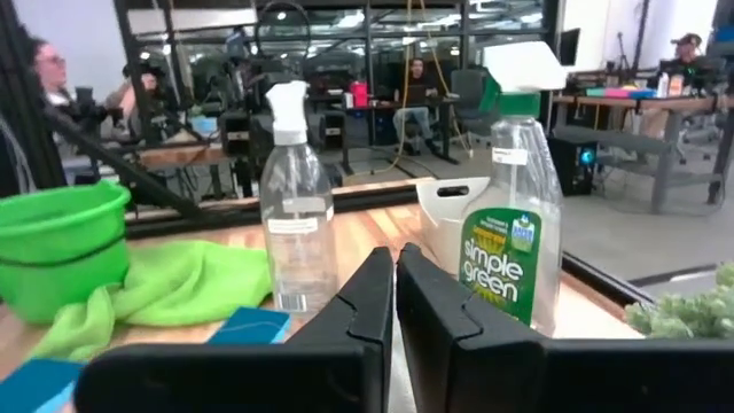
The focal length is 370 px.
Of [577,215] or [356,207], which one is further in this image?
[577,215]

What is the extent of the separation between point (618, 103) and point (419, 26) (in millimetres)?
2533

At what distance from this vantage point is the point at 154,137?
5.697 ft

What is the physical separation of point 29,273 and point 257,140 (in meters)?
0.295

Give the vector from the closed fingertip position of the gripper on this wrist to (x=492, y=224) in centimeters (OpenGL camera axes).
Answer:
(10.4, 0.0, -22.7)

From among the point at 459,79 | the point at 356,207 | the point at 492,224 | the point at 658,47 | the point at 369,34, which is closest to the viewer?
the point at 492,224

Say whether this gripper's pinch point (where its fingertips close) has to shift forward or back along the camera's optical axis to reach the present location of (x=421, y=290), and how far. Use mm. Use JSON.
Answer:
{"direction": "back", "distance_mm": 31}

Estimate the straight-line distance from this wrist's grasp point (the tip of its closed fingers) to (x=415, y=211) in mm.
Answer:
630

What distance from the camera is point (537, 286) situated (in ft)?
1.052

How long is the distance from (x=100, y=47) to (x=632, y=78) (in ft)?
15.923

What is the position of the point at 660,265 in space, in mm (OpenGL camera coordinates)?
(1626, -343, -2038)

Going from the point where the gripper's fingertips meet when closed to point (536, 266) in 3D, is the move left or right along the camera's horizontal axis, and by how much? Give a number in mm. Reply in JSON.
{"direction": "right", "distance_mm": 134}

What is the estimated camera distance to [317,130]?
0.549 meters

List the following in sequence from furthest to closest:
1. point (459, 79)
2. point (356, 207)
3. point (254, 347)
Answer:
point (459, 79) > point (356, 207) > point (254, 347)

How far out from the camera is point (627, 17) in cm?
356.9

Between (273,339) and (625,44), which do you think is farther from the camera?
(625,44)

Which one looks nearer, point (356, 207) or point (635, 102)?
point (356, 207)

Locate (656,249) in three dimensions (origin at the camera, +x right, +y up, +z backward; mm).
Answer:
(1741, -275, -2208)

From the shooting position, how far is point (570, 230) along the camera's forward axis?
8.293 ft

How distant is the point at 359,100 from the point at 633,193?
2.726 m

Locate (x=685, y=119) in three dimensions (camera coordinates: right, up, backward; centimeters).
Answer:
(235.9, 61.7, -272.2)

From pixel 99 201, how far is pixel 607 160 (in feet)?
12.032

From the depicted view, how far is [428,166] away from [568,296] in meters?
3.960

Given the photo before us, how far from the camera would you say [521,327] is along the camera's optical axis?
6.3 centimetres

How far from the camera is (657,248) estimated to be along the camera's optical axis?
222.2 cm

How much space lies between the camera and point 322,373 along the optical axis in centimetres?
3.6

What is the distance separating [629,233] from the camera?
2445mm
